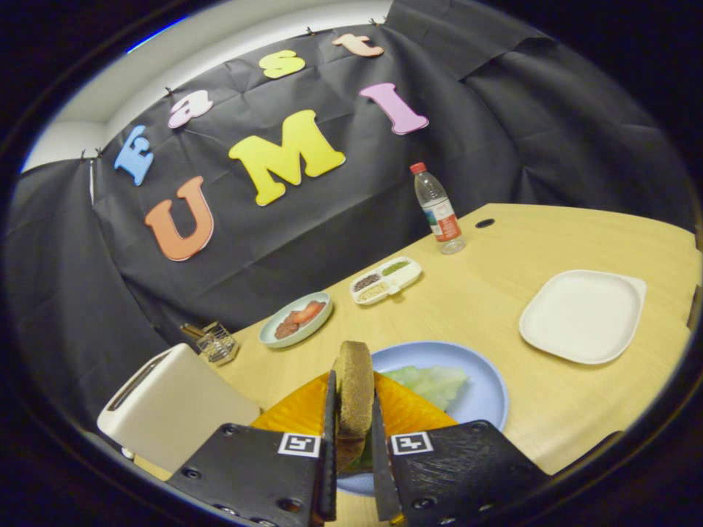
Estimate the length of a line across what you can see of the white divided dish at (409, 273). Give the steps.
Actual span ≈ 16.7 cm
Opposite edges: (352, 296), (419, 264)
Span in the image = √((419 - 352)² + (296 - 264)²) = 74 px
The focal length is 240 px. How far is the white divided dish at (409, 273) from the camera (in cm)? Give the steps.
Distance from the camera = focal length × actual span / span in the image = 240 × 16.7 / 74 = 54.2 cm
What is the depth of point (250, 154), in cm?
71.4
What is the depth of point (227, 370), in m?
0.450
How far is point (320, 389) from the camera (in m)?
0.111
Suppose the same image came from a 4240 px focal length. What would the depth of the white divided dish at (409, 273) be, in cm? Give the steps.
Distance from the camera = focal length × actual span / span in the image = 4240 × 16.7 / 74 = 956.9 cm
